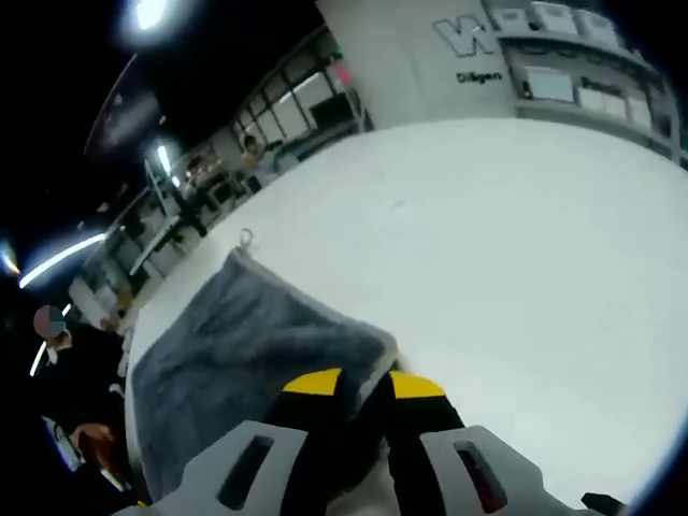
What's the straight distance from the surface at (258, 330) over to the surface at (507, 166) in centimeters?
38.7 cm

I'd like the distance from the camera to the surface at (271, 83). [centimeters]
336.6 cm

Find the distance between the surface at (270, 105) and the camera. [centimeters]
384.9 cm

